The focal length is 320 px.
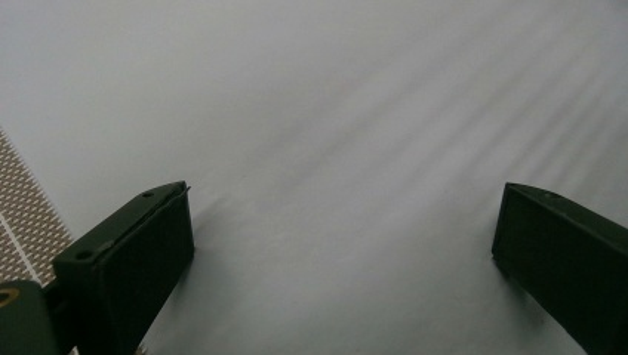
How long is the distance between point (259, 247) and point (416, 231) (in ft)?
0.161

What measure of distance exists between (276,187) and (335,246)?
28 millimetres

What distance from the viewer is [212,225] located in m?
0.102

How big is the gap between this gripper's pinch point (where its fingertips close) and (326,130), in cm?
2.5

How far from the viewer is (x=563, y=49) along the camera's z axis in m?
0.135

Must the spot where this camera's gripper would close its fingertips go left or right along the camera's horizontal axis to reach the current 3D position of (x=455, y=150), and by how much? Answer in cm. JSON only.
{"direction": "right", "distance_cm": 4.0}

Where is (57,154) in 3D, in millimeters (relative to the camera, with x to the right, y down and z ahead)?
(-91, -8, 113)

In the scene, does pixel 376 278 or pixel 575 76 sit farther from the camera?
pixel 575 76

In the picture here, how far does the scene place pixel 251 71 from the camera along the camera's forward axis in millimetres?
129

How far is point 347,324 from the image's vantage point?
8.9cm

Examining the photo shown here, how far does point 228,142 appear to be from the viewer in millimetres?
115

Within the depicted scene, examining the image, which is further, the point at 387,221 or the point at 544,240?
the point at 387,221

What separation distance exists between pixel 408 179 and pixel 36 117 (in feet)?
0.454

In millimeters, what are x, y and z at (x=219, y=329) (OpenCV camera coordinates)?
(-26, 42, 89)

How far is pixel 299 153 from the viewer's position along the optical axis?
11.3 centimetres

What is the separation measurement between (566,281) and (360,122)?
7.6 centimetres

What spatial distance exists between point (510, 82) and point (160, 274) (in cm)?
13.9

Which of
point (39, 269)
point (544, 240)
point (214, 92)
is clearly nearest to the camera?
point (544, 240)

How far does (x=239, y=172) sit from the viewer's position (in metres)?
0.110

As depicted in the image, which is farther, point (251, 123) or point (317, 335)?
point (251, 123)

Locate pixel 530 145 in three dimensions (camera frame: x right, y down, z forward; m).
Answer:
(0.077, -0.012, 0.114)

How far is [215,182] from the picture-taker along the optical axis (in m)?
0.108

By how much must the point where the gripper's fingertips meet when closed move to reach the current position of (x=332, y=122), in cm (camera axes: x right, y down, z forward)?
(-0.3, -2.8, 0.5)

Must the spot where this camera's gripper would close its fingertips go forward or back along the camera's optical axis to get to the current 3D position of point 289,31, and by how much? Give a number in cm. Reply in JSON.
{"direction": "forward", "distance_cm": 2.6}

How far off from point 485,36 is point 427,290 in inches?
4.42

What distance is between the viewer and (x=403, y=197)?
0.106 metres

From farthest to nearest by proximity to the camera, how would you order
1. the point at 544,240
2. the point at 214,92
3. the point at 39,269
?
the point at 214,92 → the point at 39,269 → the point at 544,240
